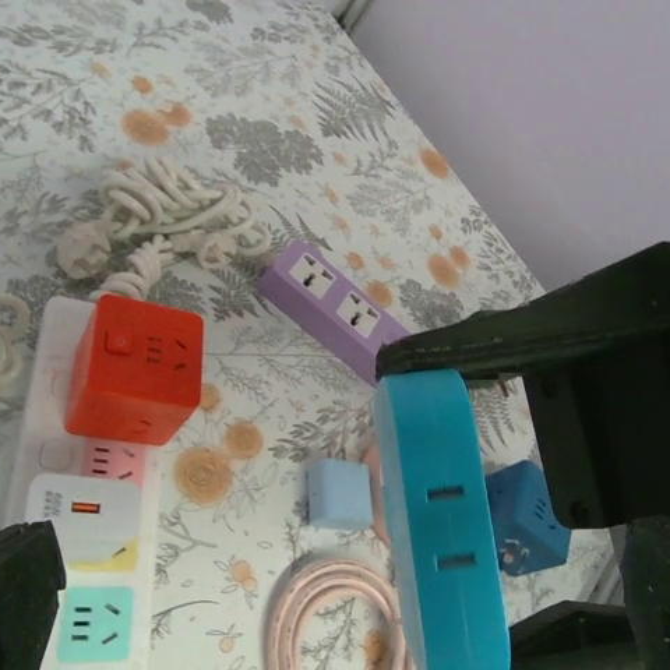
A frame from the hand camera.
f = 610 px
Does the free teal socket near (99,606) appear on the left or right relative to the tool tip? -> left
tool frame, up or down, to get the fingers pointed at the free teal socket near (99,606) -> down
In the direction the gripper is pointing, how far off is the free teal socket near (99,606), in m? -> 0.144m
